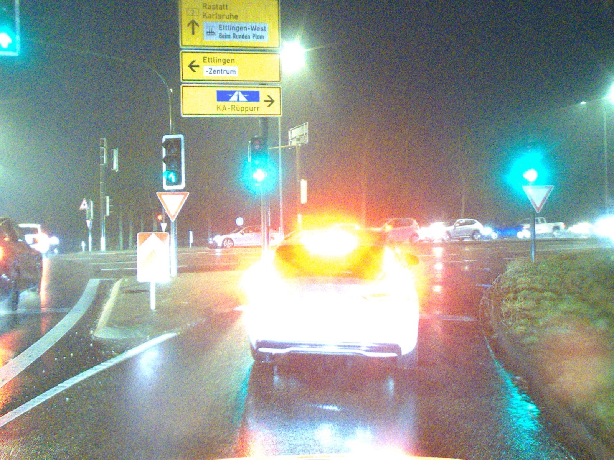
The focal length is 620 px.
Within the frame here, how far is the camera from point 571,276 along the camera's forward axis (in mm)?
14663

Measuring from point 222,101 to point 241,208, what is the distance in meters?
36.2

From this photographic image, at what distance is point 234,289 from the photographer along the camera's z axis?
13.1 m

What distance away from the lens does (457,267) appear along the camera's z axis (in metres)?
19.7

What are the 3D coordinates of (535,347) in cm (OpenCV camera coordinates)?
(264, 129, 712)

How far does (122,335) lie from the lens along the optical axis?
8297mm

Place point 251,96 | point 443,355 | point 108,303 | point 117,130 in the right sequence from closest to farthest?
point 443,355 → point 108,303 → point 251,96 → point 117,130

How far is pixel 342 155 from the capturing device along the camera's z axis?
51320 millimetres

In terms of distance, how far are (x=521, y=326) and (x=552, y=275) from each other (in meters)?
7.51

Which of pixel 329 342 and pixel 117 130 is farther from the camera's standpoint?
pixel 117 130

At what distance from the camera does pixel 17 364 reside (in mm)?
6758

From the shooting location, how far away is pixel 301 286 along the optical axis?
5.99m

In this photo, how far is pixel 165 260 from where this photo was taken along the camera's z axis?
10.0 meters

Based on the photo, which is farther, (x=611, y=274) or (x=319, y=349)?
(x=611, y=274)

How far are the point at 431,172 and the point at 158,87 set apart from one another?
52526 mm

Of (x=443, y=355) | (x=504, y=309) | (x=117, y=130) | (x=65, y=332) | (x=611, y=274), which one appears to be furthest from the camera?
(x=117, y=130)

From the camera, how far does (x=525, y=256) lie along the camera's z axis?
17.0 metres

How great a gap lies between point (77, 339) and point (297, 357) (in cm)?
394

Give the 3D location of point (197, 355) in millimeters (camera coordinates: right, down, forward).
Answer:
(-1286, 1407, 7297)

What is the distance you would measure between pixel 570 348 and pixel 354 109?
47.0m

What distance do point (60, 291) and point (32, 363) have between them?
312 inches

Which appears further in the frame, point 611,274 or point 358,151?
point 358,151

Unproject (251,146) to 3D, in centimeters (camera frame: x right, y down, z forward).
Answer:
(-336, -485, 3766)
